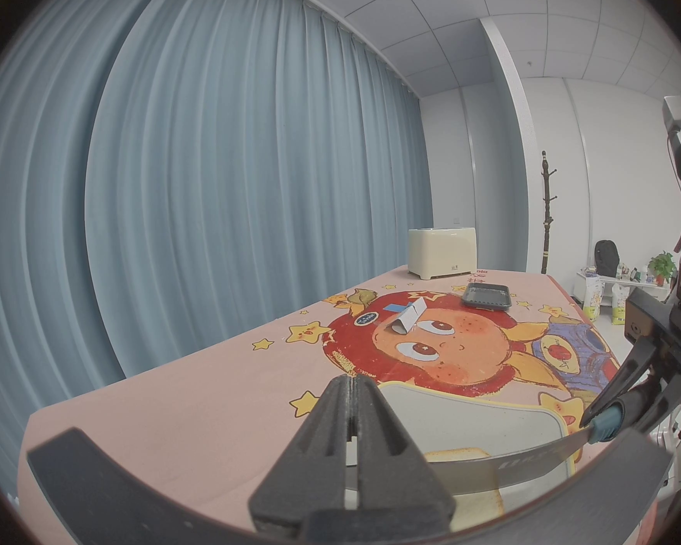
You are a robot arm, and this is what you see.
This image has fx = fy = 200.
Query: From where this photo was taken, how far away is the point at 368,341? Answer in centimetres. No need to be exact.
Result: 30
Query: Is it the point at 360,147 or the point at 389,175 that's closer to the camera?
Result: point at 360,147
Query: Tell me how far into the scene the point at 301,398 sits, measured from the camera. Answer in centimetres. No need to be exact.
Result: 20
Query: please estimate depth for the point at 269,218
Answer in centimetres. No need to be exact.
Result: 91
